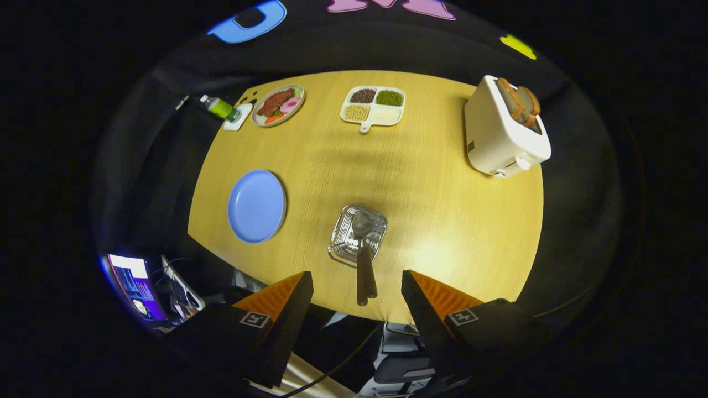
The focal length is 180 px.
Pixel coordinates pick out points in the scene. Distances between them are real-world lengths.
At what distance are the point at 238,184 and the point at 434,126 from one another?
1.773 feet

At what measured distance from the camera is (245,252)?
16.98 inches

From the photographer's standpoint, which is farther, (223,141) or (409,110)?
(223,141)

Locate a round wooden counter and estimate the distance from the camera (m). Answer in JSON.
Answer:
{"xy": [442, 221], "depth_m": 0.332}

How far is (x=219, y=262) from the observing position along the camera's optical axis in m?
1.051

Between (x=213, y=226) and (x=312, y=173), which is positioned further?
(x=213, y=226)

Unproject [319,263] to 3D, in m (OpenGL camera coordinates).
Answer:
(-0.088, -0.147, -0.380)

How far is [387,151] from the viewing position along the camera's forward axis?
378mm

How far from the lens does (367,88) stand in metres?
0.418

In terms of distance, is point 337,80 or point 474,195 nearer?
point 474,195

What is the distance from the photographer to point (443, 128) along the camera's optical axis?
0.355 m

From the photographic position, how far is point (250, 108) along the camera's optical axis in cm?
51.1

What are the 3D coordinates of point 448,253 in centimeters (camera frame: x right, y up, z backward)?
(17.9, -10.8, -32.1)

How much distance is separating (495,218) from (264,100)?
81.1 cm

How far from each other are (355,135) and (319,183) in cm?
15.9

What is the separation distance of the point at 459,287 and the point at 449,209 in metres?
0.192

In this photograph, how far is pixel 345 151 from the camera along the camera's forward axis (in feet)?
1.322

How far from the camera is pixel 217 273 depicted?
3.460ft
